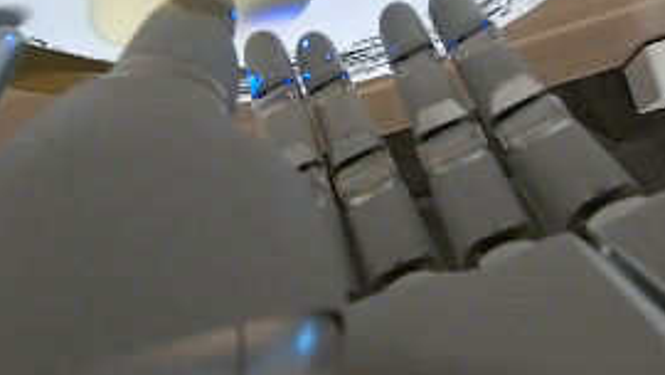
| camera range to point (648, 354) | 2.2 inches. |
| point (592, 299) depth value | 2.4 inches. |
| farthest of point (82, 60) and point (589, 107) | Point (589, 107). |
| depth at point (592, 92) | 20.7 inches. |
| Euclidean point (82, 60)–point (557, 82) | 17.1 inches. |
